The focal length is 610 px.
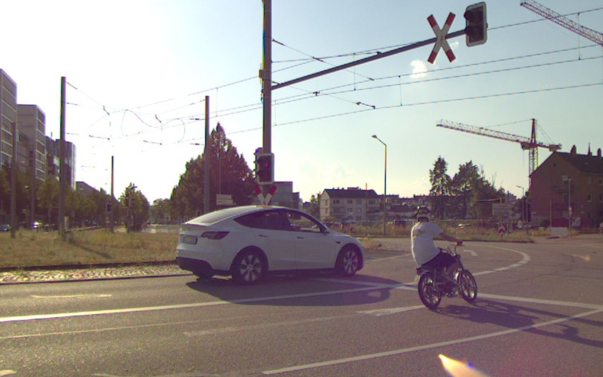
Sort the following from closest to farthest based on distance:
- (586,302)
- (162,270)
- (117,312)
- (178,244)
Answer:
1. (117,312)
2. (586,302)
3. (178,244)
4. (162,270)

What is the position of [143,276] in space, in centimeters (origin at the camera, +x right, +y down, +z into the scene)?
(-345, 184, 1321)

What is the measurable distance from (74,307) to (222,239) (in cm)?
359

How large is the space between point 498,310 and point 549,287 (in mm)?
3172

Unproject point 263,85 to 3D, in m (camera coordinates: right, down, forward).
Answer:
(-1.23, -3.22, 20.01)

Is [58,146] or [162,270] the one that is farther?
[58,146]

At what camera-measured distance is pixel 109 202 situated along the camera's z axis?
229ft

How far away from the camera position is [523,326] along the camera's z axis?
7988 millimetres

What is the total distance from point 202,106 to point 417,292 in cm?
3095

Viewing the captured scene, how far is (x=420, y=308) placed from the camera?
30.3 feet

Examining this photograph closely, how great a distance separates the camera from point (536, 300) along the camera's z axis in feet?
33.6

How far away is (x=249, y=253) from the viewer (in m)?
12.6

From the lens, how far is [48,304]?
9.14 m

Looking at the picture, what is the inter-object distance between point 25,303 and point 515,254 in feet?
56.6

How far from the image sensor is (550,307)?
9487 mm

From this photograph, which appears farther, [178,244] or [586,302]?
[178,244]

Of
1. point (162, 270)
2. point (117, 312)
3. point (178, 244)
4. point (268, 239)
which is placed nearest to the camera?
point (117, 312)

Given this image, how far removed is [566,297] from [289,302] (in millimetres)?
4987

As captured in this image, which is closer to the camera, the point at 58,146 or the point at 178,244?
the point at 178,244

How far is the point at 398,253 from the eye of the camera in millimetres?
9646

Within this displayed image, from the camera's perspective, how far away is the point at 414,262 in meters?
9.92

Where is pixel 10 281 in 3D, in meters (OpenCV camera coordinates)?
(-5.75, 1.77, 12.05)

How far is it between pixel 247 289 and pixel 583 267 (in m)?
10.5
